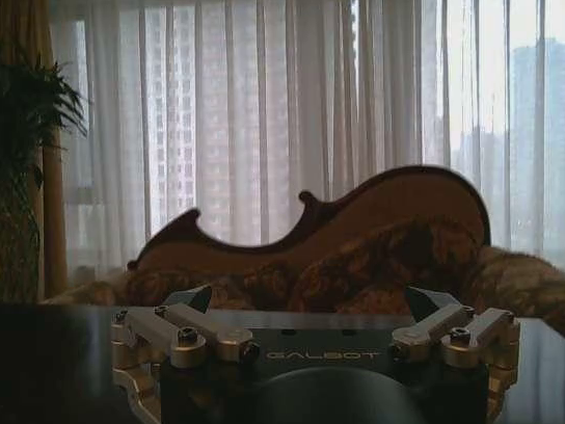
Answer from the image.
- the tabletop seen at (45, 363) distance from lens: 0.5m
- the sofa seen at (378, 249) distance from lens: 1.6m
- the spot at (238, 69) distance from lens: 2.5m
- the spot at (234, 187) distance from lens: 2.5m
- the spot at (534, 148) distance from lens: 2.3m
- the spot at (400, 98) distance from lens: 2.4m
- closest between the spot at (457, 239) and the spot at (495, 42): the spot at (457, 239)
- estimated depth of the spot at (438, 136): 2.4m
